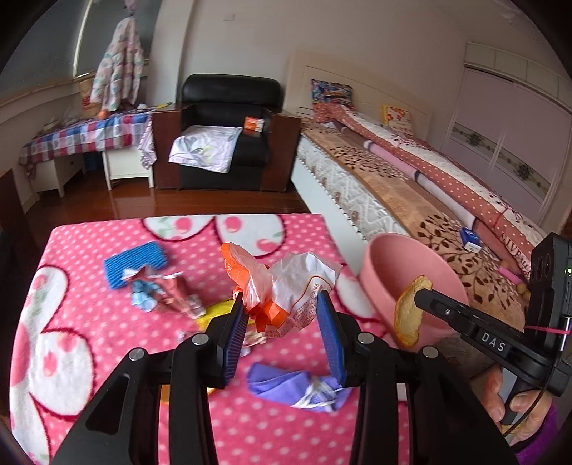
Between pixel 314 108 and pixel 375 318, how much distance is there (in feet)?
5.900

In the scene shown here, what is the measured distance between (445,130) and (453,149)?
0.961 feet

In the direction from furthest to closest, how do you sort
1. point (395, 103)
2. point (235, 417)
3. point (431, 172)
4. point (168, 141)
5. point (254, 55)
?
1. point (395, 103)
2. point (254, 55)
3. point (168, 141)
4. point (431, 172)
5. point (235, 417)

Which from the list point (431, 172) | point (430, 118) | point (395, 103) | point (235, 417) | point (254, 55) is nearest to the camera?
point (235, 417)

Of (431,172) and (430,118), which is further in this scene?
(430,118)

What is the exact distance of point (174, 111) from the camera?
0.991 m

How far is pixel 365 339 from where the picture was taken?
0.076 metres

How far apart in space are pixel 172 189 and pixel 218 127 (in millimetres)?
538

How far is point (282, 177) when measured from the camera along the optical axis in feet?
4.773

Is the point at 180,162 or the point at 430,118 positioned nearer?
the point at 180,162

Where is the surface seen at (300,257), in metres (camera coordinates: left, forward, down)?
(-0.010, 0.136, 0.009)

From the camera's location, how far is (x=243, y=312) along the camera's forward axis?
10.8cm

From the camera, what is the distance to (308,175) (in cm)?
122.3

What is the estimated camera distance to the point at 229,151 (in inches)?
47.29

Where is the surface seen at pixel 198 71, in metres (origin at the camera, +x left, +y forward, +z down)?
(0.730, 1.344, -1.458)

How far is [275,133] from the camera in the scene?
1235 millimetres

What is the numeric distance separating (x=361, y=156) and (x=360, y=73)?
137.4 centimetres

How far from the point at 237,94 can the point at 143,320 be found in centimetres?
176.5

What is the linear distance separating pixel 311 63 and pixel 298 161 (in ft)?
3.297

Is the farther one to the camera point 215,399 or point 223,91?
point 223,91

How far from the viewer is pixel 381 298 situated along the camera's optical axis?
26.8 cm

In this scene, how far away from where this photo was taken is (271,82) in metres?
1.492

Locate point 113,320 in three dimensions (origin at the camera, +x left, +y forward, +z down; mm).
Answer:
(199, 188, 91)
